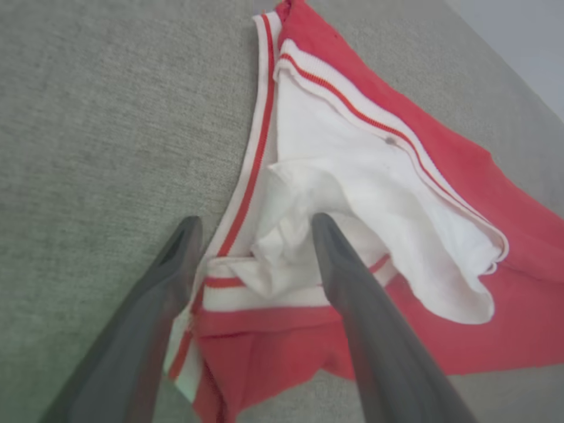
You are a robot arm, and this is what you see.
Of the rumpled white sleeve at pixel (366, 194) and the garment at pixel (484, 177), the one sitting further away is the garment.
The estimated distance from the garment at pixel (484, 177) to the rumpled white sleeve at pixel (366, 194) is 16.8 cm.
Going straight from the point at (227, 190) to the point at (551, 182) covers 39.7 cm.
